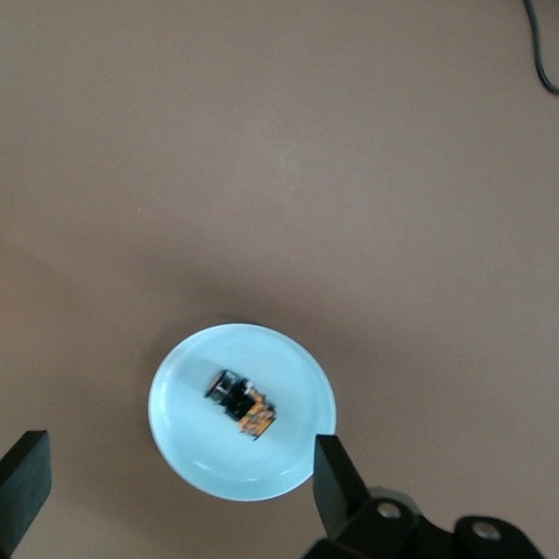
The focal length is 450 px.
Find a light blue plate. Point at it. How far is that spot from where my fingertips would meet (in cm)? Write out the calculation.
Where the fingertips would meet: at (186, 445), depth ≈ 16.4 cm
Light blue plate: at (234, 466), depth ≈ 46.7 cm
Ahead = object depth − fingertip depth = 46.7 − 16.4 = 30.3 cm
Right of the fingertips ≈ 3.0 cm
Down from the fingertips ≈ 13.3 cm
Total distance = √(ahead² + right² + down²) = √(30.3² + 3.0² + 13.3²) = 33.2 cm
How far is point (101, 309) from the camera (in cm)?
47.3
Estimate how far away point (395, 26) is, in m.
0.40
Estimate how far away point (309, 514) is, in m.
0.47
